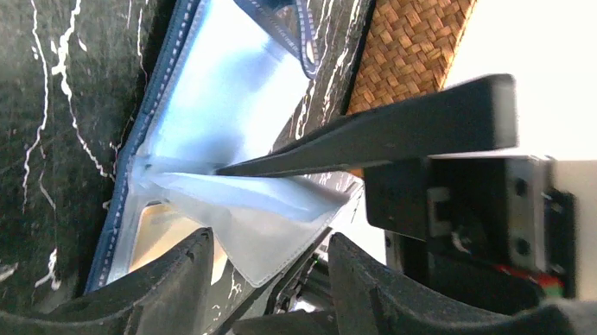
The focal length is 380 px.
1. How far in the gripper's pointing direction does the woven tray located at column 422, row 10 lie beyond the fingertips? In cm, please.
23.8 cm
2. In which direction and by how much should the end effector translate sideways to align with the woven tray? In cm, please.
12.8 cm right
